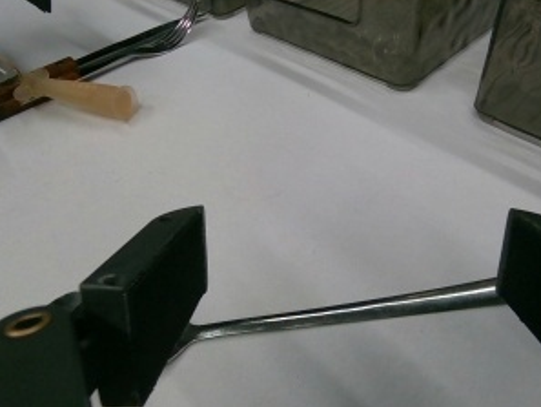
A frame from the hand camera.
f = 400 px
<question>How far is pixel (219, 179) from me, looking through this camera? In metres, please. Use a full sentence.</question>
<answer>The camera sees pixel (219, 179) at a depth of 0.203 metres.</answer>
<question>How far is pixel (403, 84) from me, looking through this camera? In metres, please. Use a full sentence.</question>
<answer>The camera sees pixel (403, 84) at a depth of 0.220 metres.</answer>
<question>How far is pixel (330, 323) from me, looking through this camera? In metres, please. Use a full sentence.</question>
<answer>The camera sees pixel (330, 323) at a depth of 0.141 metres.</answer>
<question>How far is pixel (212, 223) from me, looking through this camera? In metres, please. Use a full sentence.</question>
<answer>The camera sees pixel (212, 223) at a depth of 0.185 metres.</answer>
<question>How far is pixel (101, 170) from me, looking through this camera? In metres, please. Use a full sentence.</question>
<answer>The camera sees pixel (101, 170) at a depth of 0.226 metres.</answer>
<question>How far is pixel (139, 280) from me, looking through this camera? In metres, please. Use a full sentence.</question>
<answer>The camera sees pixel (139, 280) at a depth of 0.069 metres.</answer>
